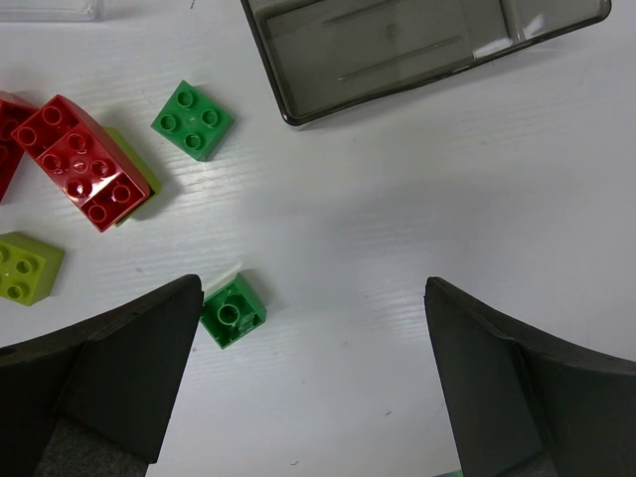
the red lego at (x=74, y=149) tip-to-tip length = 2.5 inches
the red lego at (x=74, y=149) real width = 1.4 inches
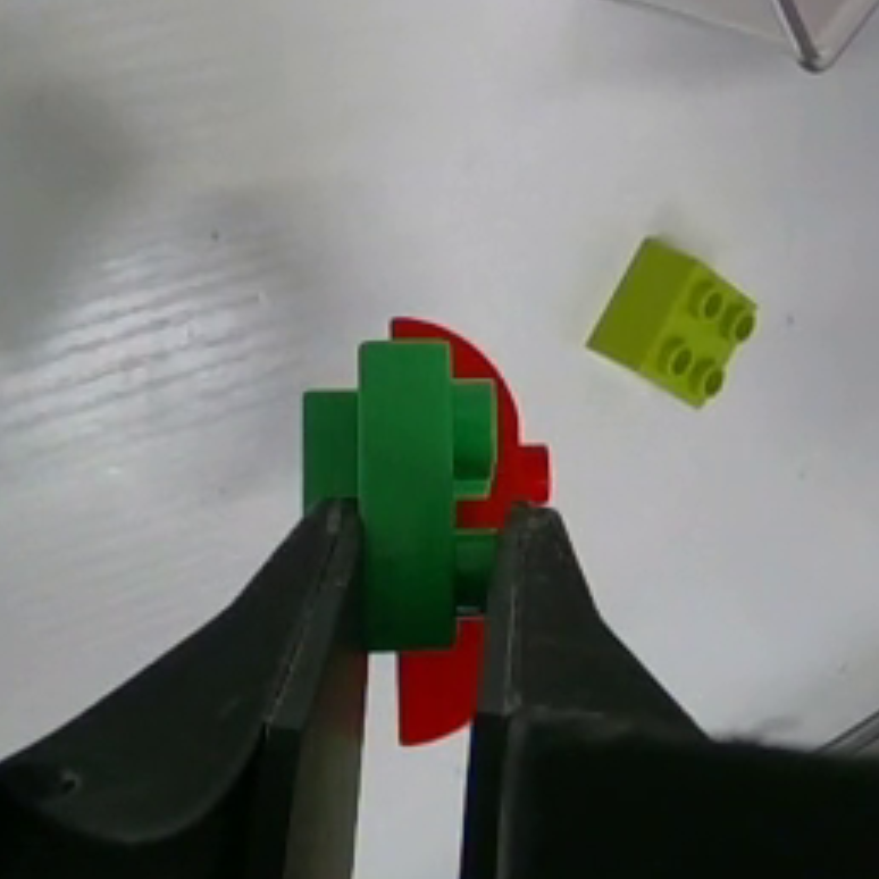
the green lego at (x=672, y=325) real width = 1.4 inches
